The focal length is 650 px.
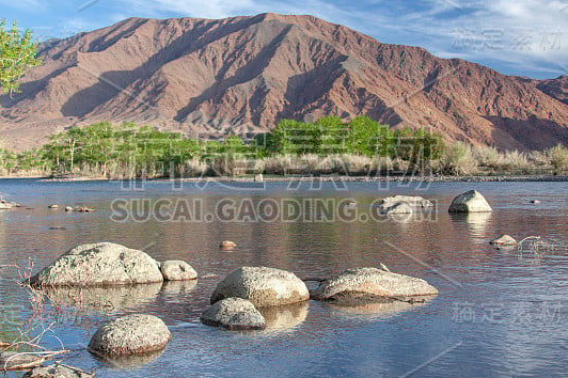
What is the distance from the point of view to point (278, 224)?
96.7 ft

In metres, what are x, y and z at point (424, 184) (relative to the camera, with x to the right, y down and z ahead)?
(15.61, -0.54, 72.80)

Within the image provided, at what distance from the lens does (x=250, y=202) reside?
149 feet

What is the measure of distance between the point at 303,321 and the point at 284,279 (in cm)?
162

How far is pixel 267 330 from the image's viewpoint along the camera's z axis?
1132cm

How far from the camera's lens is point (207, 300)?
13.5 meters

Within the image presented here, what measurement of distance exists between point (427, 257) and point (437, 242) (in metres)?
3.63

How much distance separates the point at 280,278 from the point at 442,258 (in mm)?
7308

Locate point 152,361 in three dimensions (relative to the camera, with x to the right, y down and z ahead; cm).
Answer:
(-195, 254, 963)

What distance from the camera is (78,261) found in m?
15.0

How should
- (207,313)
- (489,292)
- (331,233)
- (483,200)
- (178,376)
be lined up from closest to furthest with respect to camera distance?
(178,376) < (207,313) < (489,292) < (331,233) < (483,200)

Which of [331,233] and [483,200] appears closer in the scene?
[331,233]

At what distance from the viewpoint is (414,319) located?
12.0m

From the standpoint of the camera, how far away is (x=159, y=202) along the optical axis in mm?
45792

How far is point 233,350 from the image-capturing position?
33.2ft

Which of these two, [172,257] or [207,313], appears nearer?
[207,313]

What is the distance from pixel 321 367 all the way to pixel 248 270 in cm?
439

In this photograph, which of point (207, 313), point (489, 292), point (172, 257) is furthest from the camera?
point (172, 257)

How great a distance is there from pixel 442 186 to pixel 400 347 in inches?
2351

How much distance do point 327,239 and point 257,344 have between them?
44.5 feet

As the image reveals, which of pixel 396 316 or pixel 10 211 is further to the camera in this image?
pixel 10 211

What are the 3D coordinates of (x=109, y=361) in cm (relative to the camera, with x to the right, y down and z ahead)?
(-257, 254, 960)

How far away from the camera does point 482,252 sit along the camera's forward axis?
2014cm
